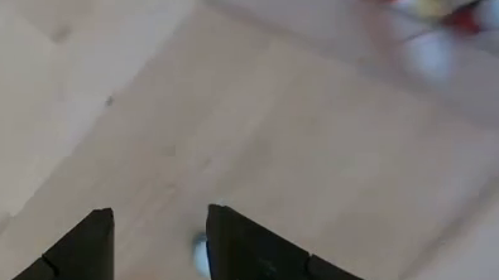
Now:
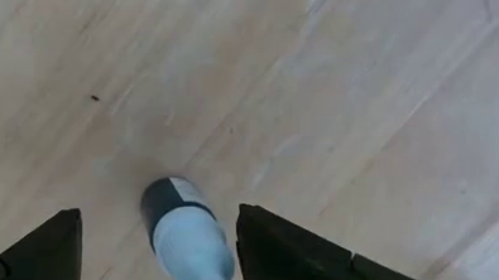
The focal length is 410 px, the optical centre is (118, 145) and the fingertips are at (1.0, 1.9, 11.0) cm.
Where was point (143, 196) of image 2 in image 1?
[192, 238]
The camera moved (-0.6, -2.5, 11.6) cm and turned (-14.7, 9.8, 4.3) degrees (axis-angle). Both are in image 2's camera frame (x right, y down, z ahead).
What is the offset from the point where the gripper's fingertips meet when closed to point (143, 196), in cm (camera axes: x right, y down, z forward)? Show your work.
Match in image 1: (192, 238)
Lens distortion: small
Corrected for the turn = (192, 238) rotated by (14.7, -9.8, -4.3) degrees = (123, 128)
Shift in y = 128 - 196 = -68 px
Pixels from centre = 128 - 145 = -17 px
Depth = (focal length × move down - pixels from centre × move ahead) / shift = (410 × (-2.5) - (-17) × 11.6) / (-68) = (-1025 - (-197.2)) / (-68) = -827.8 / (-68) = 12.2 cm
Right of the camera = (x - centre x) × depth / focal length = (143 - 118) × 12.2 / 410 = 0.7 cm
Down from the camera = (y - centre y) × depth / focal length = (196 - 145) × 12.2 / 410 = 1.5 cm
From the fingertips = (right, down, depth) - fingertips = (0.7, 1.5, 12.2) - (1.0, 1.9, 11.0) = (-0.3, -0.4, 1.2) cm
Between the fingers? maybe
